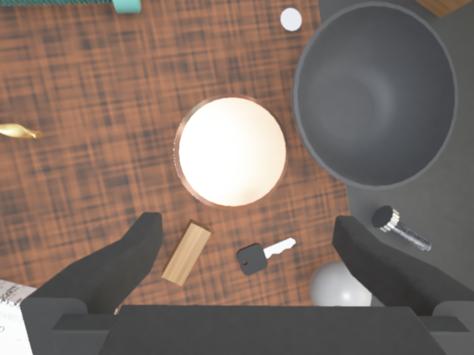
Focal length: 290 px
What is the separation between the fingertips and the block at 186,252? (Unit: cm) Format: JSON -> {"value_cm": 10.6}
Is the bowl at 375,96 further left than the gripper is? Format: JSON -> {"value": false}
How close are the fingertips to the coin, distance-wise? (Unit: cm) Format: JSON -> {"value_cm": 19.5}
